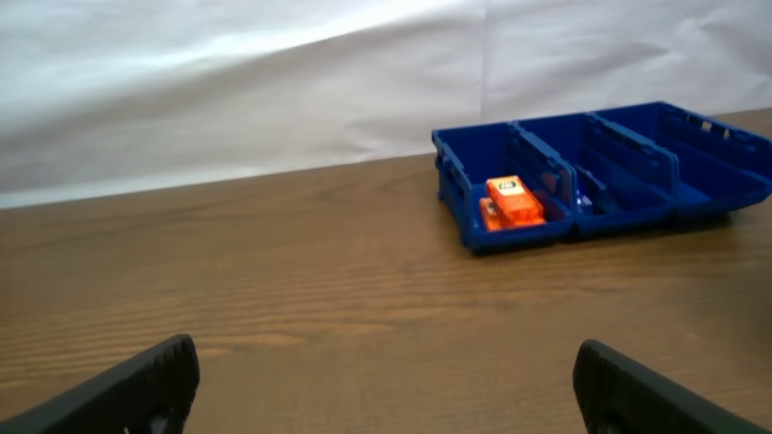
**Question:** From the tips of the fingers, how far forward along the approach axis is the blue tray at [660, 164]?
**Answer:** Close to 30.0 centimeters.

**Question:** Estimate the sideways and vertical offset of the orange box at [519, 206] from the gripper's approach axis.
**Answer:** It's 12.0 centimeters to the right and 8.7 centimeters down.

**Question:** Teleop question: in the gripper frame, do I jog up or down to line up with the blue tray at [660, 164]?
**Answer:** In the gripper's own frame, the vertical direction toward the blue tray at [660, 164] is down.

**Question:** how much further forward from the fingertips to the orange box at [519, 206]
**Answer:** 28.5 centimeters.

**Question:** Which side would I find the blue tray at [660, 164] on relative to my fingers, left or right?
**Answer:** I'd say right.

